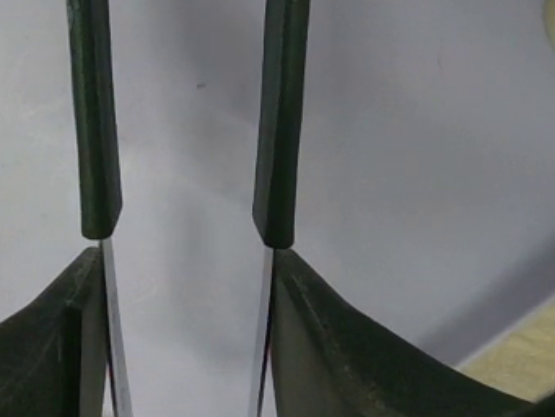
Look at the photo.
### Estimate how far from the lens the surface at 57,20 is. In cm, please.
15.4 centimetres

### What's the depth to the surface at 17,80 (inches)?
6.3 inches

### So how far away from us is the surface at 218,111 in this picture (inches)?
6.7 inches

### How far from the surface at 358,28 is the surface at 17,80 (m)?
0.080 metres

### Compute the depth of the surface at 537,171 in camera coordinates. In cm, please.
19.0 centimetres

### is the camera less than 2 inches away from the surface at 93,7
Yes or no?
no

